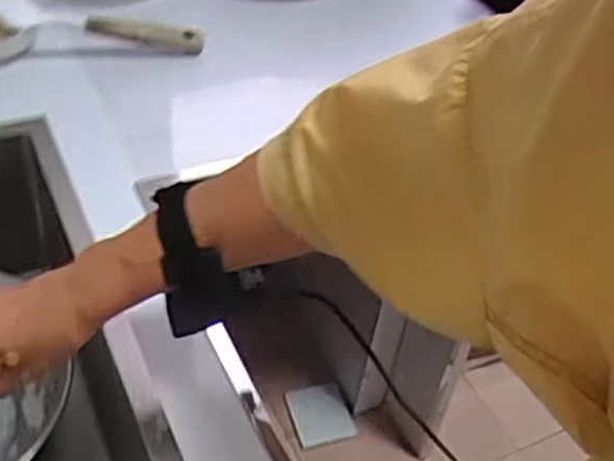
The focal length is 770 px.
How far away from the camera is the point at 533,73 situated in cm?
32.8

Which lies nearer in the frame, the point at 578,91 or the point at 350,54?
the point at 578,91

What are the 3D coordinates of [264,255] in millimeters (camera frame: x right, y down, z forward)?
(-27, 16, 489)

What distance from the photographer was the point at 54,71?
2.848 ft

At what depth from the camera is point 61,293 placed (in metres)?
0.491

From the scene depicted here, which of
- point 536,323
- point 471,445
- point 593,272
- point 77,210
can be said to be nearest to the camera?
point 593,272

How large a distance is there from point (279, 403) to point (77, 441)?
76.0cm

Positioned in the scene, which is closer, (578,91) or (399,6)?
(578,91)

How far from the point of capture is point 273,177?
17.50 inches

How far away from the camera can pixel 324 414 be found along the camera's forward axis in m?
1.559

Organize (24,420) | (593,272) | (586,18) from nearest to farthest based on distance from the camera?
(586,18) < (593,272) < (24,420)

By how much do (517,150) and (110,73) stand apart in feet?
2.139

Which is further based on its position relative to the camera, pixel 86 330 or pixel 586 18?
pixel 86 330

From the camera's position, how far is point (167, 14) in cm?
95.7

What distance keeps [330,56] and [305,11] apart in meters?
0.080

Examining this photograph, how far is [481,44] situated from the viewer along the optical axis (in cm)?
35.4

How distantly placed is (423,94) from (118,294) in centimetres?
23.3

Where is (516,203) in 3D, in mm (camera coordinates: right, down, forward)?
(94, -13, 352)

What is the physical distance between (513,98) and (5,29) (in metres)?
0.643

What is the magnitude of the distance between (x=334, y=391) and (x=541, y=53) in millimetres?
1309

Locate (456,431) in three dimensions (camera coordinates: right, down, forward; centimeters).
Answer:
(28.3, 38.1, 150.3)

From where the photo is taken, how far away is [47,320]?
48.4 centimetres

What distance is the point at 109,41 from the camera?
0.871m
